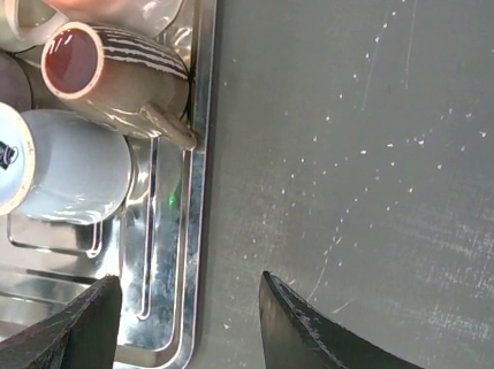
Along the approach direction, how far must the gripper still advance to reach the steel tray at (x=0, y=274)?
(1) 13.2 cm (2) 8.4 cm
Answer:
1
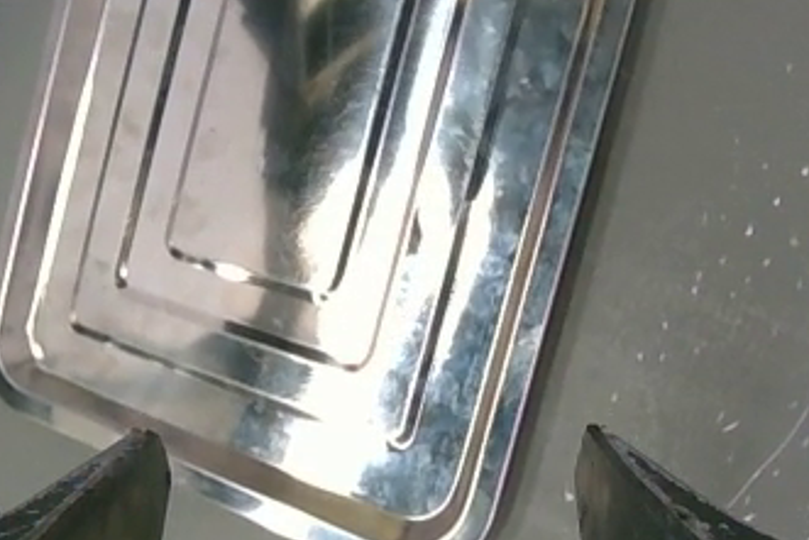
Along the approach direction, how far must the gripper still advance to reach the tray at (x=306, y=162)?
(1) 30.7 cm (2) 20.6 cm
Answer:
2
